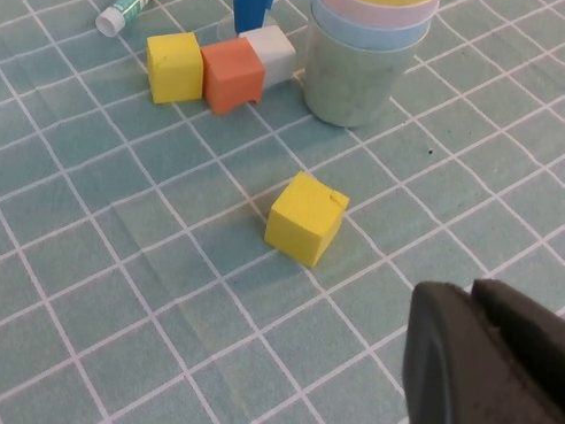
how far apart the white block near (270, 44) and the yellow cube near (306, 216)
Report lengths in mm.
Answer: 155 millimeters
For the yellow cube near (306, 216) and the white block near (270, 44), whose distance to the camera is larger?
Answer: The white block
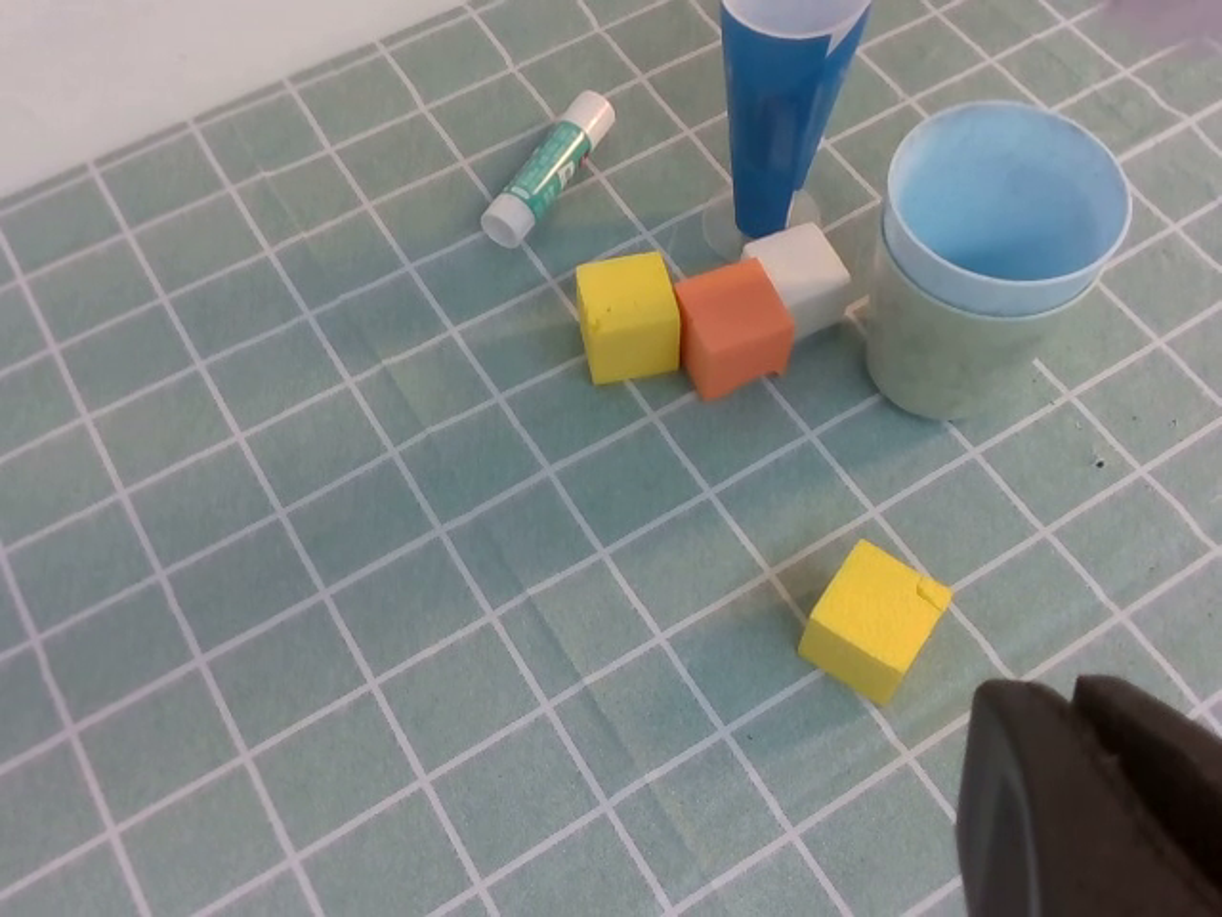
how far apart the white block near (799, 258) and the yellow cube near (871, 621)
Report lengths in mm.
Answer: 156 millimeters
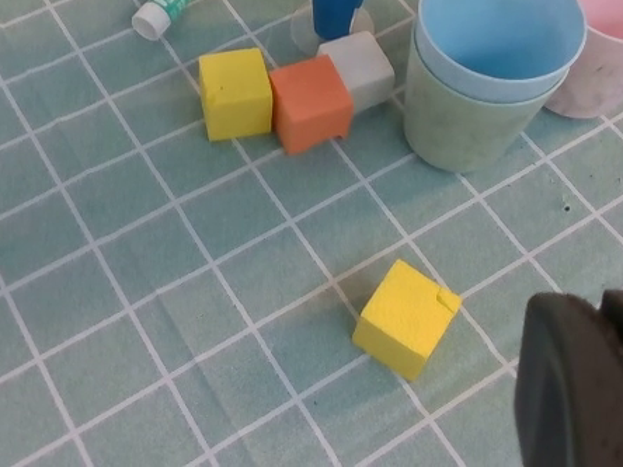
how far apart the yellow cube near (406, 319) and the white block near (362, 63)
Report lengths in mm.
Answer: 150 millimeters
